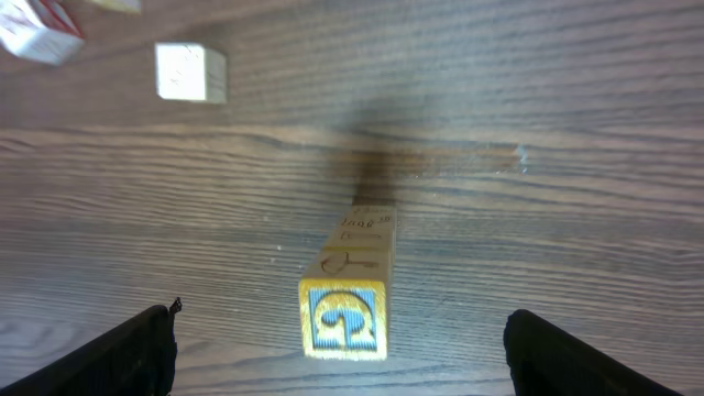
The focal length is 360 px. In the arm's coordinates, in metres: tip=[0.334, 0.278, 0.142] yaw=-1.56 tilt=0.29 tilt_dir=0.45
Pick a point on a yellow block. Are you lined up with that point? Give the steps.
Yellow block: pixel (345, 281)
Spot straight below the gripper: (357, 290)
Offset right in the image ≈ -0.004 m
Offset up in the image ≈ 0.003 m
Image right, in the arm's axes = (cos(yaw), sin(yaw)) = (cos(-1.56), sin(-1.56)) = (0.011, -1.000)
Image up, in the arm's axes = (-sin(yaw), cos(yaw)) = (1.000, 0.011)
Move = offset right × image right + offset up × image up = -0.004 × (0.011, -1.000) + 0.003 × (1.000, 0.011) = (0.003, 0.004) m
Target = tip + move = (0.334, 0.278) + (0.003, 0.004) = (0.337, 0.282) m
Distance to move = √(0.003² + 0.004²) = 0.005 m
Lined up (within 0.02 m)? 0.005 < 0.02, so yes
